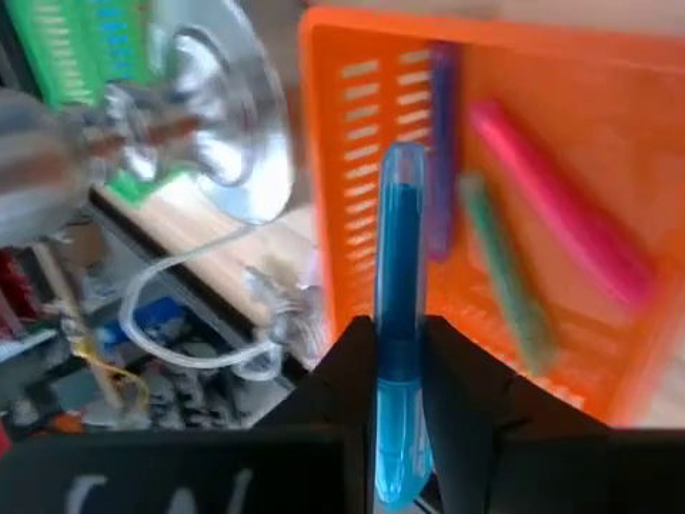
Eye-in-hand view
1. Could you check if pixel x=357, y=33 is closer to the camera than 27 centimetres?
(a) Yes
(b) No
a
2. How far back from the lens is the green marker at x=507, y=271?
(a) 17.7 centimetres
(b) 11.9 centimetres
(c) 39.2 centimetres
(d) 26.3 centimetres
a
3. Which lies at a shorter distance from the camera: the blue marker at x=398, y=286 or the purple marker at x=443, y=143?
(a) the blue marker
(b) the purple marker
a
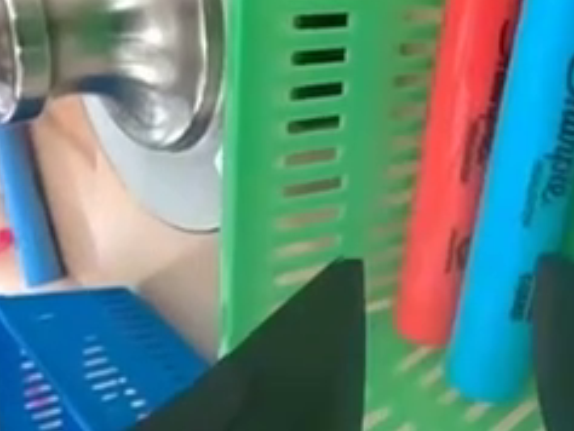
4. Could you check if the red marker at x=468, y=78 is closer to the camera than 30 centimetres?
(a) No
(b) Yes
b
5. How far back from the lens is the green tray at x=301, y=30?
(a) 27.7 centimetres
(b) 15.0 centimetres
b
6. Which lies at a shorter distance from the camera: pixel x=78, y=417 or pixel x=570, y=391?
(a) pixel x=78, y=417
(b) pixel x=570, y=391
b
